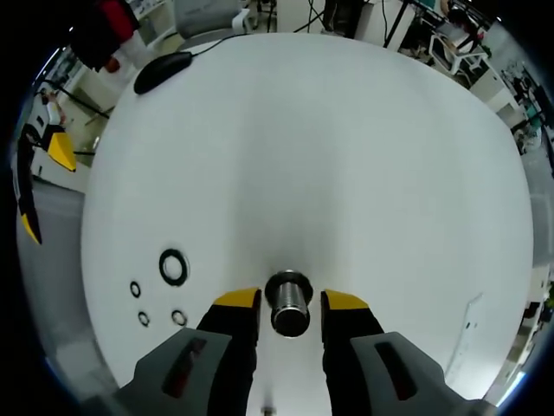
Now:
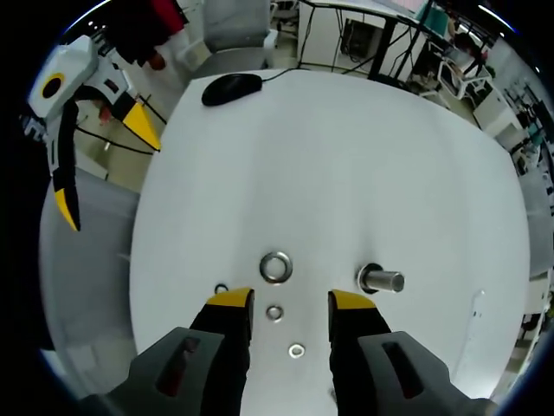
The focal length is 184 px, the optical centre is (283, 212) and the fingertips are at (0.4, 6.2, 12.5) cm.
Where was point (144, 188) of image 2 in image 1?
[88, 188]
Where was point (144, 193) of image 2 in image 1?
[87, 193]
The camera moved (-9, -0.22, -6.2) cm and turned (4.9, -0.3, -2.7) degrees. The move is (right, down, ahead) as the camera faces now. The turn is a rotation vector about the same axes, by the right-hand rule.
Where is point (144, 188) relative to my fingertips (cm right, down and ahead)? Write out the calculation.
Same point in image 1: (88, 188)
Lens distortion: too large to triangulate
Depth by eye ~ 22.6 cm
Right of the camera ~ -21.7 cm
Down from the camera ~ -3.7 cm
From the fingertips = (right, down, depth) - fingertips = (-21.7, -3.7, 22.6) - (0.4, 6.2, 12.5) = (-22.1, -9.9, 10.1) cm
Between the fingers? no
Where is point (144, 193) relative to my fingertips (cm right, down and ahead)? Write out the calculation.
Same point in image 1: (87, 193)
Lens distortion: too large to triangulate
Depth by eye ~ 22.4 cm
Right of the camera ~ -21.6 cm
Down from the camera ~ -2.9 cm
From the fingertips = (right, down, depth) - fingertips = (-21.6, -2.9, 22.4) - (0.4, 6.2, 12.5) = (-22.0, -9.1, 9.9) cm
Between the fingers? no
